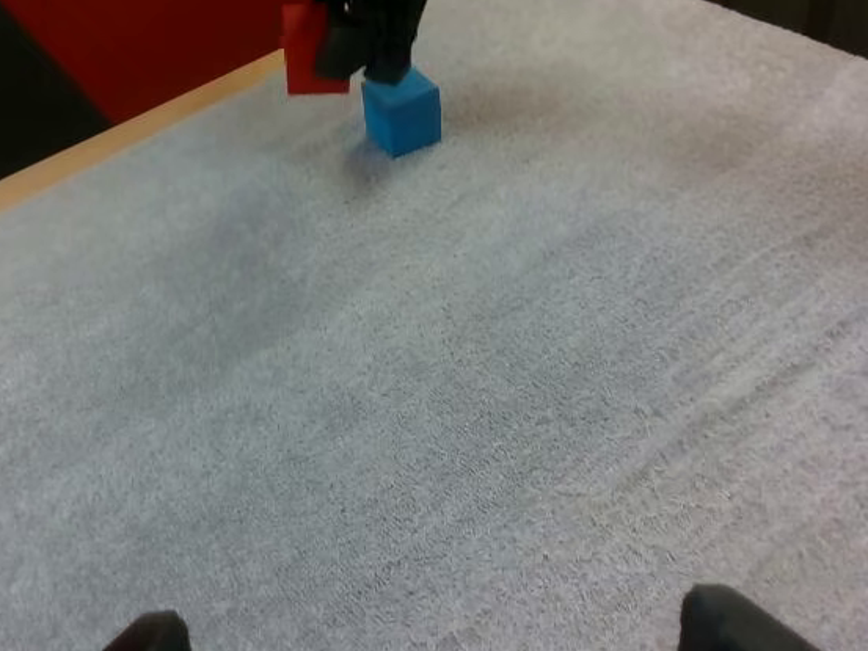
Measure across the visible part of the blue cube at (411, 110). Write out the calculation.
Actual span ≈ 5.4 cm
Edges: (365, 122), (440, 104)
Span in the image = √((440 − 365)² + (122 − 104)²) = 77 px
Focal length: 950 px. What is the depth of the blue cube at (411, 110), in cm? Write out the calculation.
Depth = focal length × actual span ÷ span in the image = 950 × 5.4 ÷ 77 = 66.6 cm
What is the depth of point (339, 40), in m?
0.515
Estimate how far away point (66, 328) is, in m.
0.571
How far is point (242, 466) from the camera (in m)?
0.484
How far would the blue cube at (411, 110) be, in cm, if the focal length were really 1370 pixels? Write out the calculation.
Depth = focal length × actual span ÷ span in the image = 1370 × 5.4 ÷ 77 = 96.1 cm
